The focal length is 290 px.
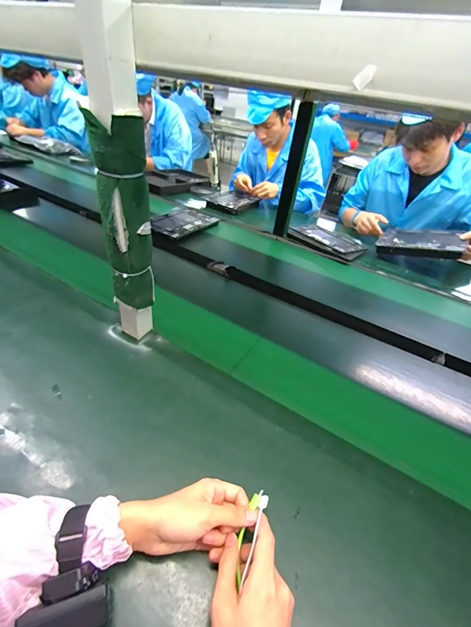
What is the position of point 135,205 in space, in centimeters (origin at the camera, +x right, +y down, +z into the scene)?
(-13.8, -15.0, 40.8)

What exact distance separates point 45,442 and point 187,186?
120.5cm

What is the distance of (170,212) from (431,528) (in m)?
1.08

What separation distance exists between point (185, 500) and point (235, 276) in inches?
23.31

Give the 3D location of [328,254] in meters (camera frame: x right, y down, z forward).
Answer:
(0.315, -0.201, 0.999)

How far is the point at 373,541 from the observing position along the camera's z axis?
352 mm

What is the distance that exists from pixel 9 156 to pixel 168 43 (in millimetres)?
1611

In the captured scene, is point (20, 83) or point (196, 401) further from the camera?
point (20, 83)

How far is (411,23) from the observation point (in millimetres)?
213

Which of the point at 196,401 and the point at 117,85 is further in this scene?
the point at 196,401

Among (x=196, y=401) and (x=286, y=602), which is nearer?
(x=286, y=602)

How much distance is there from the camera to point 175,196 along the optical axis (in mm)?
1283

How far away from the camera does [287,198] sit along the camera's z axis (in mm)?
966

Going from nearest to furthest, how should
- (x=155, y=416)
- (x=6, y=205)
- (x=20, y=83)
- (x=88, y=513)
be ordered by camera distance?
(x=88, y=513) → (x=155, y=416) → (x=6, y=205) → (x=20, y=83)

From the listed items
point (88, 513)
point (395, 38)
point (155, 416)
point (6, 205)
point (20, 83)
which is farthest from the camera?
point (20, 83)

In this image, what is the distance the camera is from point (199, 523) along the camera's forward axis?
29.6 centimetres

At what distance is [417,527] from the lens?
0.37 metres

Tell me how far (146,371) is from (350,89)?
46.9 centimetres

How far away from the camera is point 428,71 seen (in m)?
0.22

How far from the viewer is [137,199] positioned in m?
0.41

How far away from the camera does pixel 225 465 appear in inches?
16.16

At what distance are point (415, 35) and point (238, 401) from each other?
0.46 metres

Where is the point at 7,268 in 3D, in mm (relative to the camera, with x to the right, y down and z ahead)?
(-554, -109, 713)
